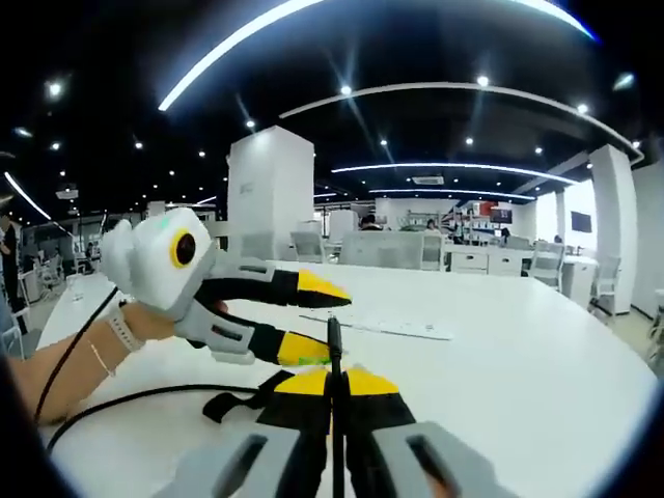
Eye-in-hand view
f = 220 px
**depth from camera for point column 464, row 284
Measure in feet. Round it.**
Roughly 2 ft.

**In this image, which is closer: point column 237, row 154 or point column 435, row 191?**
Point column 237, row 154.

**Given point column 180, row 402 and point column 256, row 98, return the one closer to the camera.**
Point column 180, row 402.

